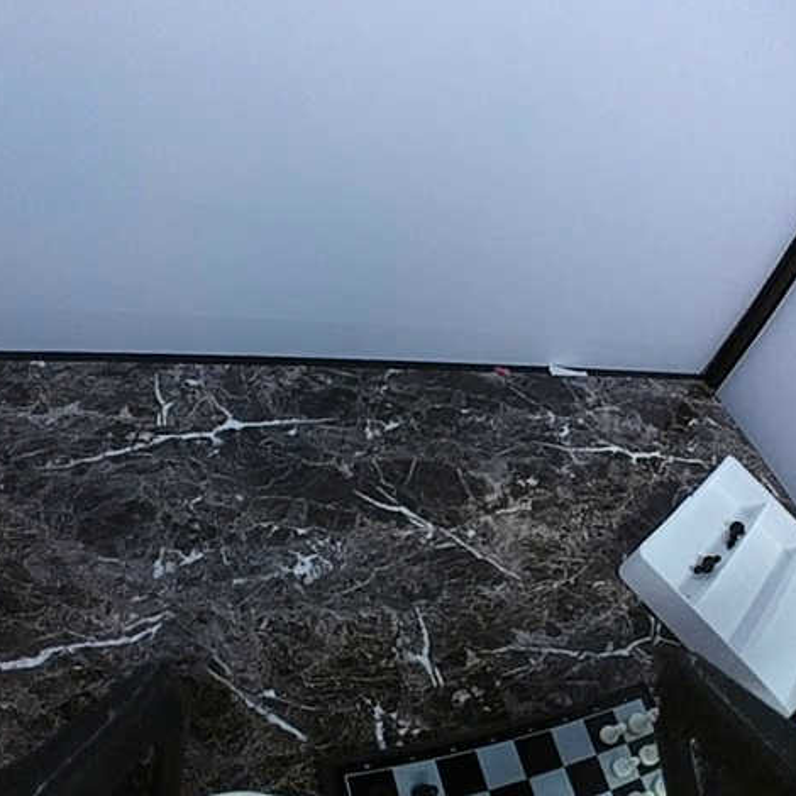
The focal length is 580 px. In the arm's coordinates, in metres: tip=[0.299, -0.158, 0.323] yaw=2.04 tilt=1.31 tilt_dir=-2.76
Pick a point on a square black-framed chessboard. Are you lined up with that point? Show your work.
Square black-framed chessboard: at (556, 754)
Going straight down, the gripper lands: below the image
Gap right in the image ≈ 0.203 m
Gap up in the image ≈ 0.072 m
Image right, in the arm's axes = (cos(yaw), sin(yaw)) = (cos(2.04), sin(2.04)) = (-0.452, 0.892)
Image up, in the arm's axes = (-sin(yaw), cos(yaw)) = (-0.892, -0.452)
Move = gap right × image right + gap up × image up = 0.203 × (-0.452, 0.892) + 0.072 × (-0.892, -0.452) = (-0.156, 0.149) m
New position = tip + move = (0.299, -0.158) + (-0.156, 0.149) = (0.143, -0.009) m
Length of the move = √((-0.156)² + 0.149²) = 0.216 m
Lined up (within 0.02 m)? 0.216 ≥ 0.02, so no
